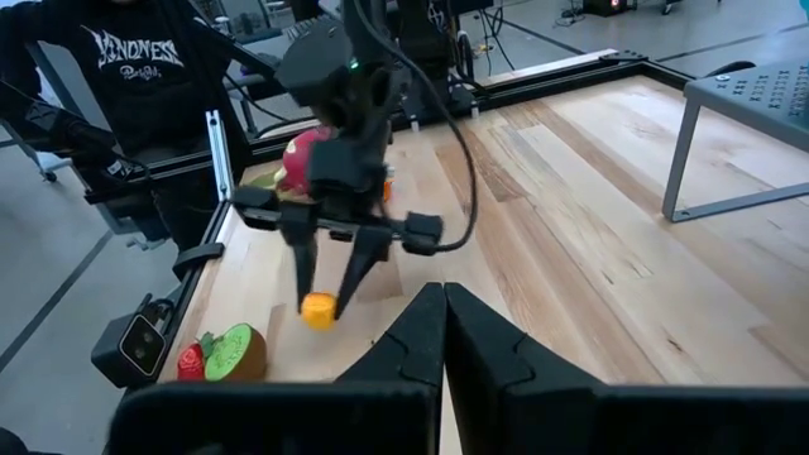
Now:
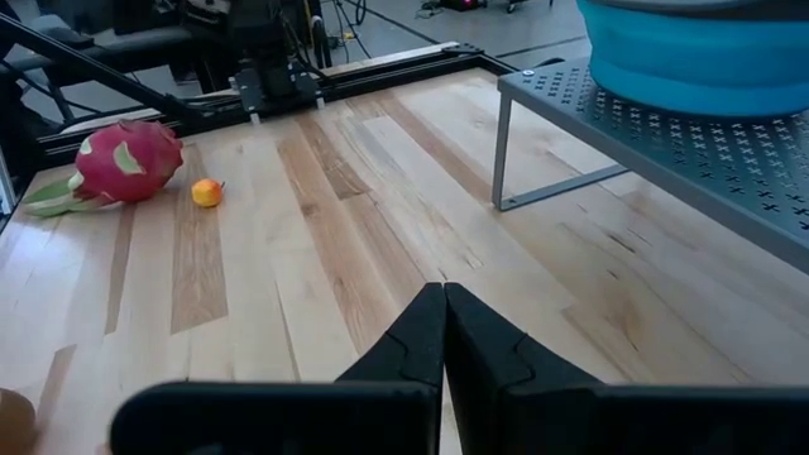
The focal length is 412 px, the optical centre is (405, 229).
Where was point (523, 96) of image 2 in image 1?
[718, 102]
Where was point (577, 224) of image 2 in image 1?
[767, 241]
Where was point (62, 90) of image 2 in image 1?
[258, 103]
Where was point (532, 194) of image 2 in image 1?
[710, 206]
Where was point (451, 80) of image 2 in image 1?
[609, 88]
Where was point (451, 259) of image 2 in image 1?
[617, 265]
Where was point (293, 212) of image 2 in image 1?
[455, 211]
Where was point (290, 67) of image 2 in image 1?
[449, 79]
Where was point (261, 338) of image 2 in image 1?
hidden
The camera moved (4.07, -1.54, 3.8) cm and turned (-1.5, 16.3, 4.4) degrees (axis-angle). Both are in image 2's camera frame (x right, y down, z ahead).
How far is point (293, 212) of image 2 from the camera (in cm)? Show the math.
Match in image 1: (455, 211)
Lens distortion: small
Without the rotation = (455, 211) rotated by (1.5, -16.3, -4.4) degrees = (335, 201)
Disparity in x = 335 - 293 = 42 px
Pixels from centre = 335 - 405 = -70 px
Depth = (focal length * move right - pixels from centre * move ahead) / disparity = (412 * 4.07 - (-70) * 3.8) / 42 = (1676.84 - (-266)) / 42 = 1942.84 / 42 = 46.3 cm
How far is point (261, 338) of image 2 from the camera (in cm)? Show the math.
Match in image 1: hidden, so can't triangulate
Depth by eye ≈ 32.4 cm
